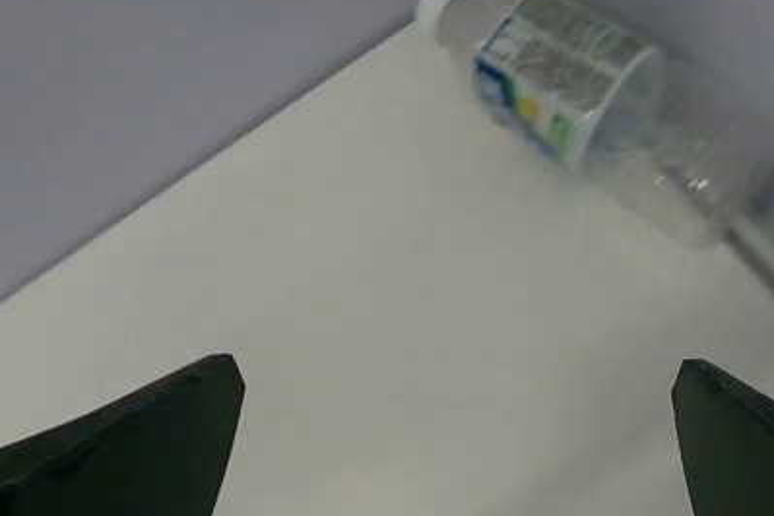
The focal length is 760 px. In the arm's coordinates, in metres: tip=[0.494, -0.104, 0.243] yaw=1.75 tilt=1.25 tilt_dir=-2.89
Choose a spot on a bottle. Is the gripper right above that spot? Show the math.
Bottle: pixel (666, 138)
Spot straight below the gripper: (565, 494)
Error right in the picture ≈ 0.058 m
Error up in the picture ≈ 0.166 m
Picture right, in the arm's axes = (cos(yaw), sin(yaw)) = (cos(1.75), sin(1.75)) = (-0.178, 0.984)
Picture up, in the arm's axes = (-sin(yaw), cos(yaw)) = (-0.984, -0.178)
Move = error right · picture right + error up · picture up = 0.058 · (-0.178, 0.984) + 0.166 · (-0.984, -0.178) = (-0.174, 0.028) m
Target = tip + move = (0.494, -0.104) + (-0.174, 0.028) = (0.320, -0.076) m
Length of the move = √((-0.174)² + 0.028²) = 0.176 m
Lined up (within 0.02 m)? 0.176 ≥ 0.02, so no
